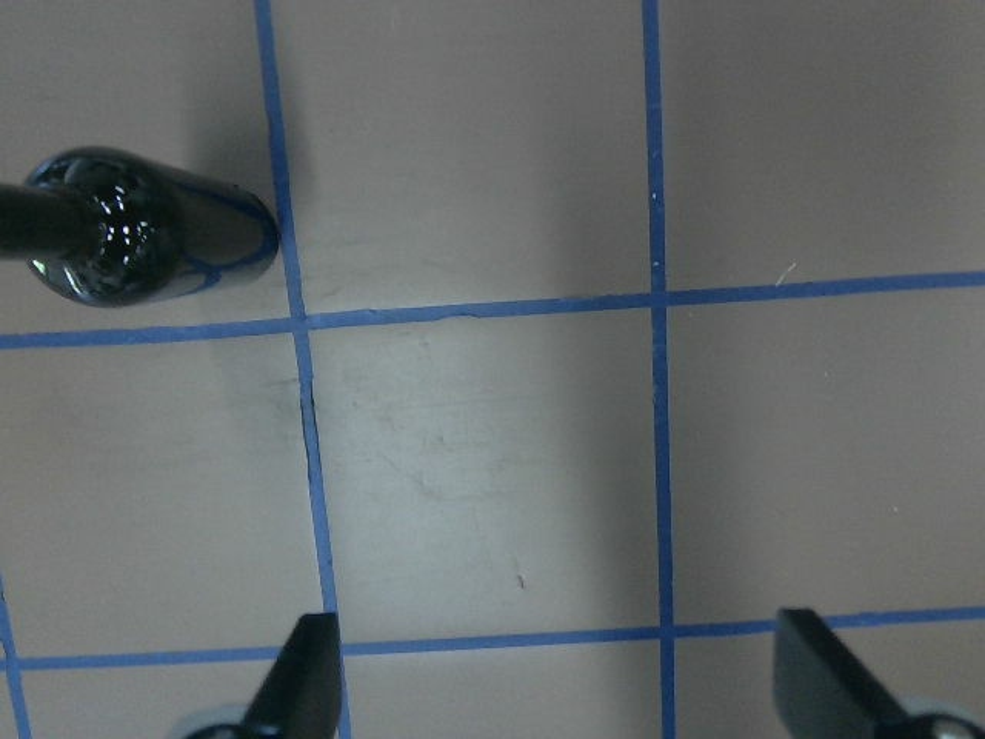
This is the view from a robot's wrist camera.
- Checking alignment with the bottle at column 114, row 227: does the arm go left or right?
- left
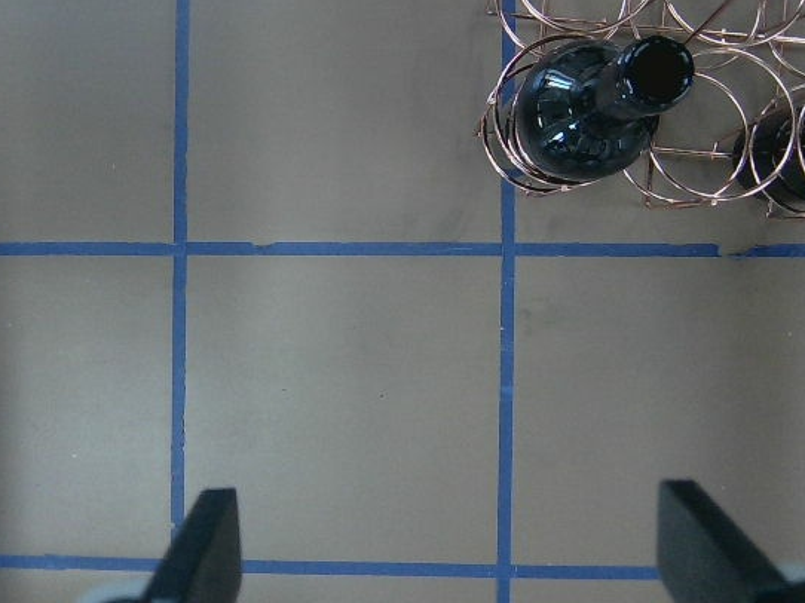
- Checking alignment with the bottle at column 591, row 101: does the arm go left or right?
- right
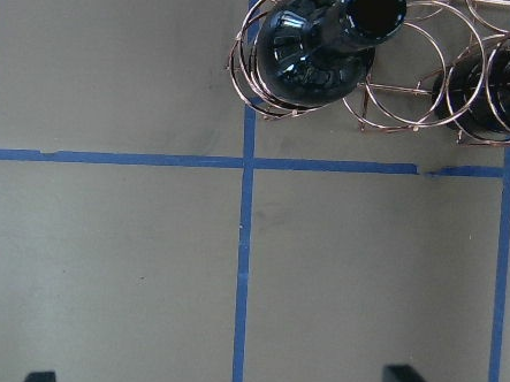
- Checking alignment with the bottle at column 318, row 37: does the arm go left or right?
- right
